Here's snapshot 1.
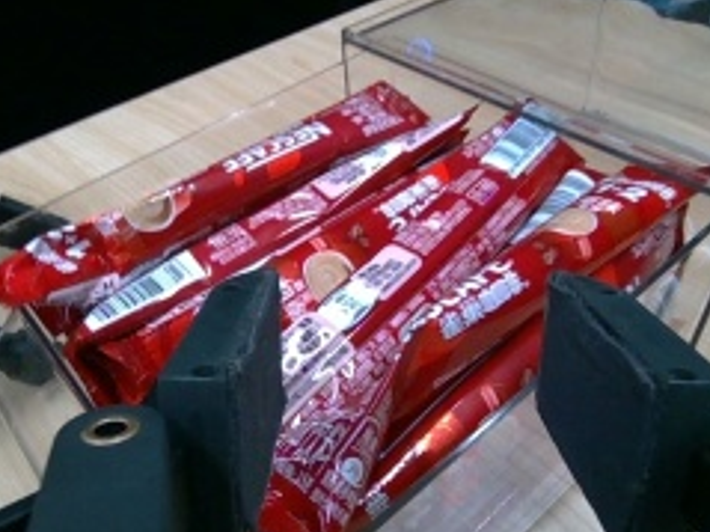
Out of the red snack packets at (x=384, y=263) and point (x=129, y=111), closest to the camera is the red snack packets at (x=384, y=263).
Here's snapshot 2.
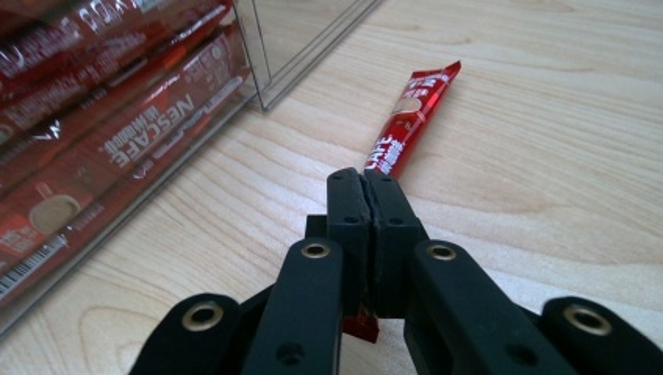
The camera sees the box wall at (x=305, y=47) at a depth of 196 millimetres.
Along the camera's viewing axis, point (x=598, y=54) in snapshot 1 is 377 millimetres out.
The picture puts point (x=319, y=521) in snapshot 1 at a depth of 111 millimetres.
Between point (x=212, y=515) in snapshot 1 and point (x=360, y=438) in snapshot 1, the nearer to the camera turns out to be point (x=212, y=515) in snapshot 1.
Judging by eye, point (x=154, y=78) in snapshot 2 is 124 millimetres from the camera.
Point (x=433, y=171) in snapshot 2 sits 147 millimetres from the camera.
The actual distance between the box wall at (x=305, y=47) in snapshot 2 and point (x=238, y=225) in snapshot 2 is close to 115 millimetres.
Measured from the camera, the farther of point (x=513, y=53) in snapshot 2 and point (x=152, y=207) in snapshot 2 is point (x=513, y=53) in snapshot 2.
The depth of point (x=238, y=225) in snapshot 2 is 137 millimetres.
